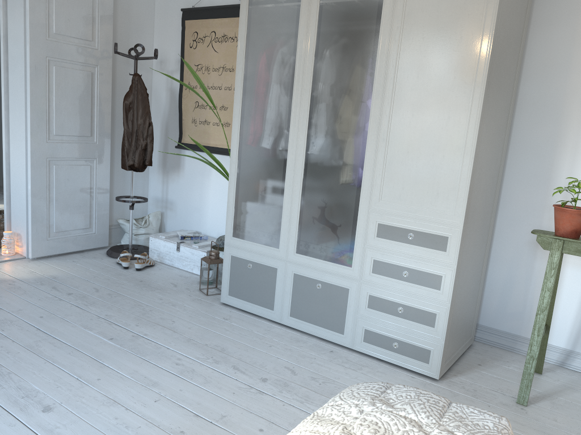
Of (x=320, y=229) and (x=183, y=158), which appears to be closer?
(x=183, y=158)

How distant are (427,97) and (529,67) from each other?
32.5 inches

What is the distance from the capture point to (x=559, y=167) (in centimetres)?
271

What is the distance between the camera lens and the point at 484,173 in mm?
2466

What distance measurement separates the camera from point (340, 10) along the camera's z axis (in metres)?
5.39

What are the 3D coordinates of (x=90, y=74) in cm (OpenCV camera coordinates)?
(-154, -117, 387)

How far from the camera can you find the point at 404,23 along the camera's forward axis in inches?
92.8

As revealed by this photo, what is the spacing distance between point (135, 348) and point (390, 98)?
1.76 m

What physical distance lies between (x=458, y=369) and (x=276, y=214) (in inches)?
129

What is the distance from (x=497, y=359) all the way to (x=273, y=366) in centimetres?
126

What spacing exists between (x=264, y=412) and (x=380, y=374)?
694mm

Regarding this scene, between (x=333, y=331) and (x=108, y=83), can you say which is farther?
(x=108, y=83)

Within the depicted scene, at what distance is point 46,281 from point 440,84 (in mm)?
2744

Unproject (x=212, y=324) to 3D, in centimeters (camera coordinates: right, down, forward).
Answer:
(-45, 56, 290)

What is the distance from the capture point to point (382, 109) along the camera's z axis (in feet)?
8.07

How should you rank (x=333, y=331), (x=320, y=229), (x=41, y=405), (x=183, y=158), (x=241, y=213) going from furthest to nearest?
1. (x=241, y=213)
2. (x=320, y=229)
3. (x=183, y=158)
4. (x=333, y=331)
5. (x=41, y=405)

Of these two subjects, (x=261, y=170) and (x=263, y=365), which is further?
(x=261, y=170)

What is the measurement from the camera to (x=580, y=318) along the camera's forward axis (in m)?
2.73

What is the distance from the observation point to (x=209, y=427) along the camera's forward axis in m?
1.93

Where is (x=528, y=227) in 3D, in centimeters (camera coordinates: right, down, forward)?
(134, 1, 283)

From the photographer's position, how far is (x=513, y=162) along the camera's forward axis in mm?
2838

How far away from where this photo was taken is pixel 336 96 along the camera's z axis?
5.29 meters

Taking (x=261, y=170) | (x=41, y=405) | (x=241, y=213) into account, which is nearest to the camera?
(x=41, y=405)
